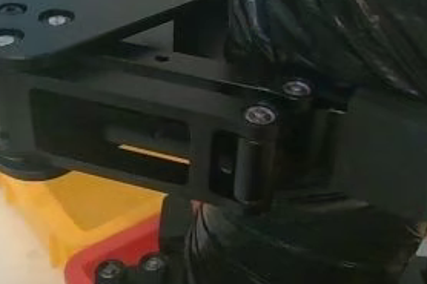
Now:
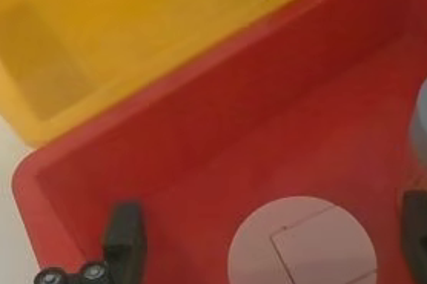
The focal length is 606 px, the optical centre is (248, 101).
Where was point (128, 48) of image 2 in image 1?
[119, 198]
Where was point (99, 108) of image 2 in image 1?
[127, 225]
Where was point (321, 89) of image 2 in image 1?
hidden
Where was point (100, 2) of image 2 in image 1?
hidden
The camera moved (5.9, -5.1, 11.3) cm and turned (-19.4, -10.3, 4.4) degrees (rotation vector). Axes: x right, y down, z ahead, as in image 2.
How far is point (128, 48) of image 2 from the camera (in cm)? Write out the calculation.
Same point in image 1: (119, 198)
Lens distortion: small
Corrected for the turn = (119, 198) rotated by (19.4, 10.3, -4.4) degrees = (230, -4)
Shift in x = 230 - 128 = 102 px
Pixels from centre = 230 - 248 = -18 px
Depth = (focal length * move right - pixels from centre * move ahead) / shift = (606 * 5.9 - (-18) * 11.3) / 102 = (3575.4 - (-203.4)) / 102 = 3778.8 / 102 = 37.0 cm
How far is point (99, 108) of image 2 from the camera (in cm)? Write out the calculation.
Same point in image 1: (127, 225)
Lens distortion: small
Corrected for the turn = (127, 225) rotated by (19.4, 10.3, -4.4) degrees = (241, 21)
Shift in x = 241 - 99 = 142 px
Pixels from centre = 241 - 248 = -7 px
Depth = (focal length * move right - pixels from centre * move ahead) / shift = (606 * 5.9 - (-7) * 11.3) / 142 = (3575.4 - (-79.1)) / 142 = 3654.5 / 142 = 25.7 cm
